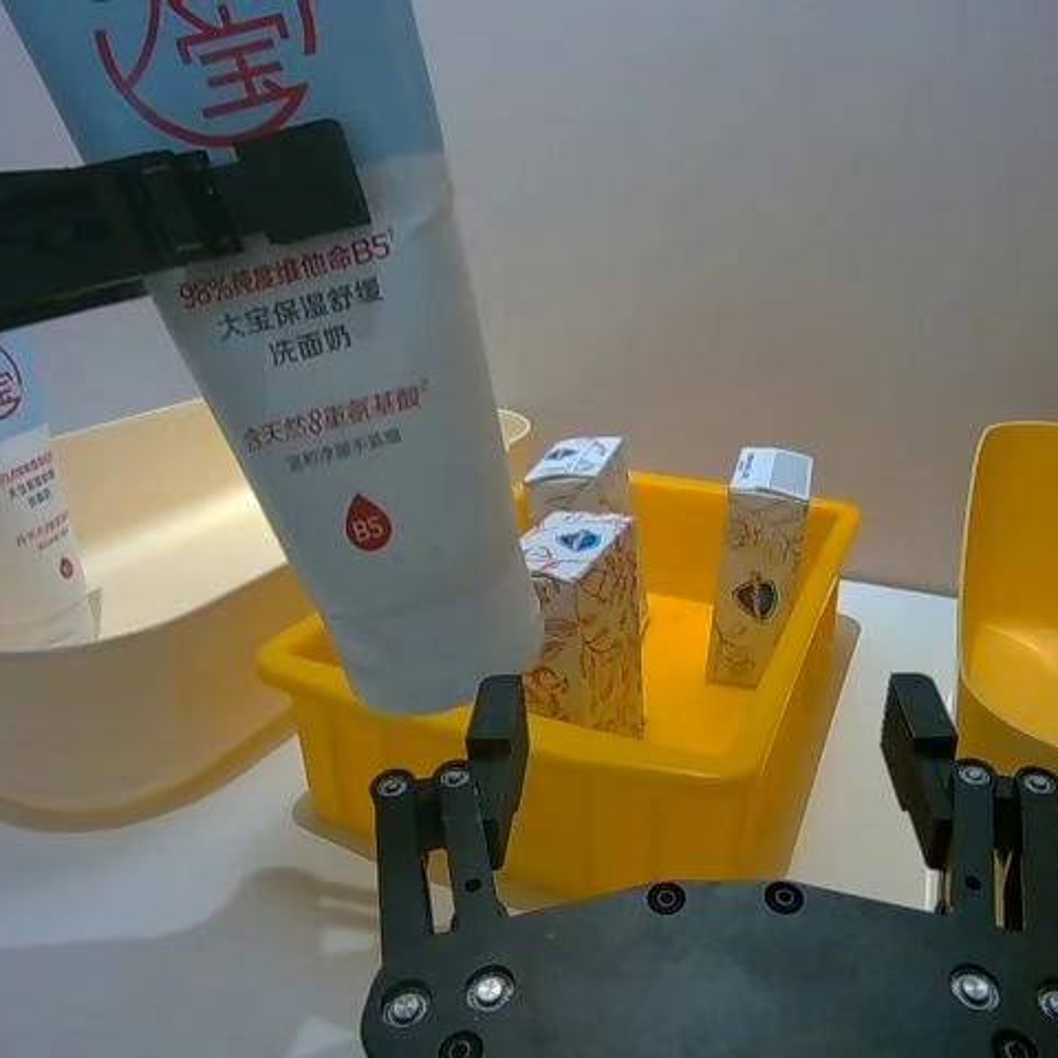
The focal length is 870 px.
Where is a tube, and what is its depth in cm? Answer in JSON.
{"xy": [333, 351], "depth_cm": 16.5}
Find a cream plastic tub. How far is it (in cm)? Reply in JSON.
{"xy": [104, 732], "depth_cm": 30.5}
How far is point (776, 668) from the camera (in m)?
0.30
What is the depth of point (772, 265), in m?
0.48
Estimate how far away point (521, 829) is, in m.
0.28
